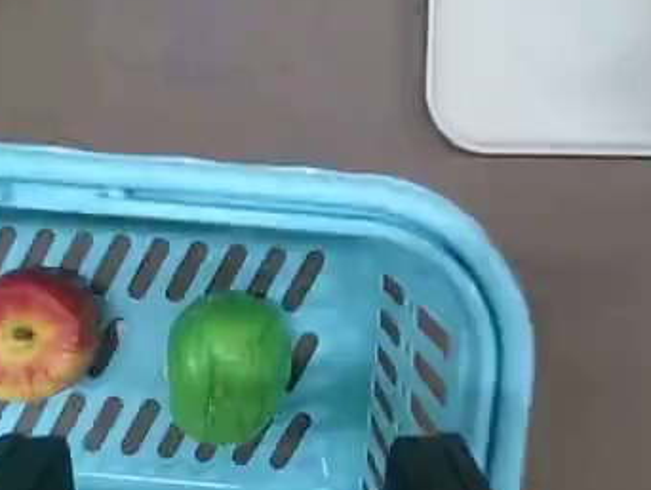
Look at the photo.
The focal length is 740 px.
Next: the light blue basket or the red apple seen at <29, 330>, which is closer to the camera?

light blue basket

How far are the light blue basket seen at <488, 326> and the green apple seen at <227, 365> from each other (inches)? Just the number.

5.8

Between the whitish tray seen at <581, 4> and the red apple seen at <29, 330>, what's the distance (inches)? Just the number.

13.1

